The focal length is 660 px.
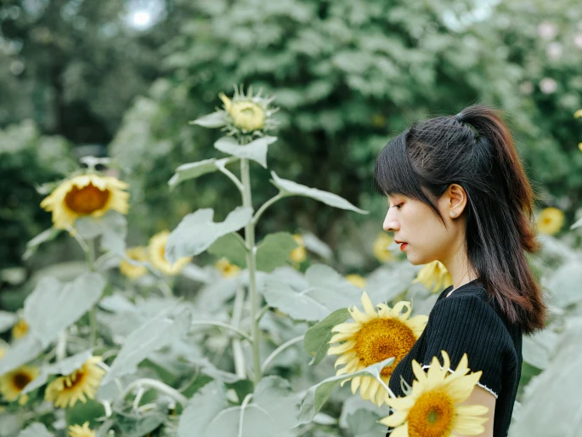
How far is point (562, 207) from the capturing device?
550cm

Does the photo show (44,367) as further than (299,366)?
No

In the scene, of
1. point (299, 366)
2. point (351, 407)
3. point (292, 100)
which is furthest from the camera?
point (292, 100)

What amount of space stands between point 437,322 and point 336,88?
3.03 meters

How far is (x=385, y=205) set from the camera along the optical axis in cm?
425

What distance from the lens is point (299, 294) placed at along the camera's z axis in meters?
1.43

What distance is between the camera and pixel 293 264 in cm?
267

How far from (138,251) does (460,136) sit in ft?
6.96

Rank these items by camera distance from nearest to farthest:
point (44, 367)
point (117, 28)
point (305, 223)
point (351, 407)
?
point (351, 407), point (44, 367), point (305, 223), point (117, 28)

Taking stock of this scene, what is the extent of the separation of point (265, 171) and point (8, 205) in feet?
7.66

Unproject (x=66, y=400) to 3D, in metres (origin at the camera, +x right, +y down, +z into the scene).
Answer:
(-0.54, 0.44, 1.61)

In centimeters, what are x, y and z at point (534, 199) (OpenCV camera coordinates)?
(50, -4, 133)

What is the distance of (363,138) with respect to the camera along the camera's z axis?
3961 mm

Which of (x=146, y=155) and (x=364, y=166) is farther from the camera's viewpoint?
(x=146, y=155)

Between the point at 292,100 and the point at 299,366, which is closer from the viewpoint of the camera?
the point at 299,366

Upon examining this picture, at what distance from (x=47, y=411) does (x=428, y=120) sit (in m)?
1.36

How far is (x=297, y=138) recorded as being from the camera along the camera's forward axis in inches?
166

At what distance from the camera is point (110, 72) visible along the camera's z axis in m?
12.9

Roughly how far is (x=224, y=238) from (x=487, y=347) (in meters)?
0.64

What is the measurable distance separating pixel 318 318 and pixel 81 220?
0.77 metres

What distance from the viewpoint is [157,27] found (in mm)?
13428

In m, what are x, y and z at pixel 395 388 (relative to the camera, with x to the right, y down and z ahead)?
(0.17, 0.28, 1.10)

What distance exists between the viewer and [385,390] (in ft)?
3.55
